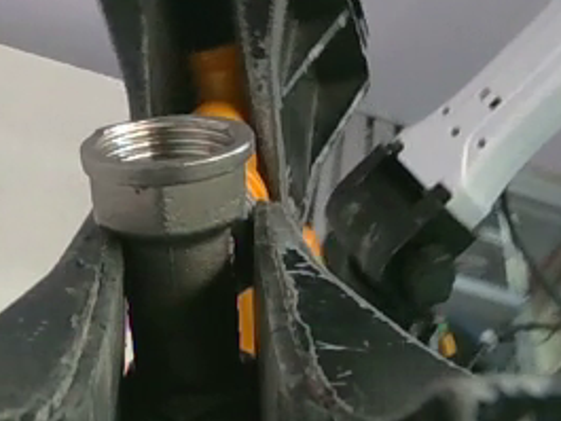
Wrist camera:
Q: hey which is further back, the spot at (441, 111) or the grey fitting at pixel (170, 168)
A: spot at (441, 111)
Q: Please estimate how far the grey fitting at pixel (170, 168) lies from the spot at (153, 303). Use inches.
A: 0.8
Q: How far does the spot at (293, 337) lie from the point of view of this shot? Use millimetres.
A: 90
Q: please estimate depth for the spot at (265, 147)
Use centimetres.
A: 20.1
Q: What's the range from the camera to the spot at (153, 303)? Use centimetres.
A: 11.9
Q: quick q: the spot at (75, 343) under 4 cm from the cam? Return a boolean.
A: False
